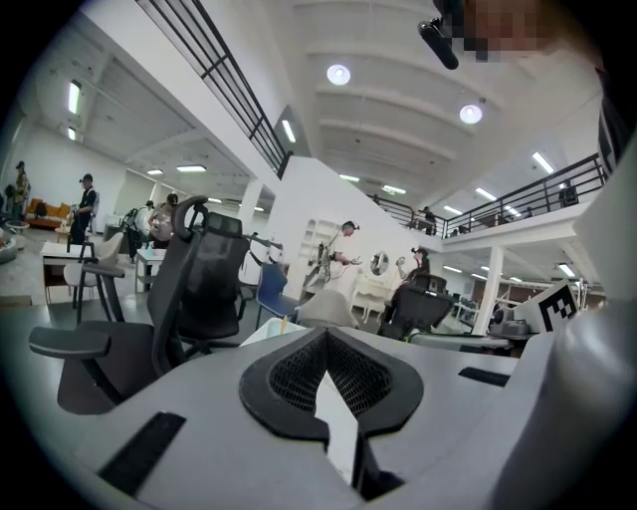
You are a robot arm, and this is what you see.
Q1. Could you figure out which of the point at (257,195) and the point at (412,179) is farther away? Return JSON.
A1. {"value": "point at (412,179)"}

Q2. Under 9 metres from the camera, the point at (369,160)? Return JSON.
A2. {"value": true}

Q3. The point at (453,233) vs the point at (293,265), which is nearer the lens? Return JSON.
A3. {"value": "point at (293,265)"}

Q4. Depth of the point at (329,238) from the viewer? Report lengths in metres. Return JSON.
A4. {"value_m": 3.42}

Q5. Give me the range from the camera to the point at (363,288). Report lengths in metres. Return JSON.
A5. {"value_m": 3.14}

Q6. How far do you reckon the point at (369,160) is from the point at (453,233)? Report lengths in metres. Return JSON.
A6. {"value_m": 4.61}

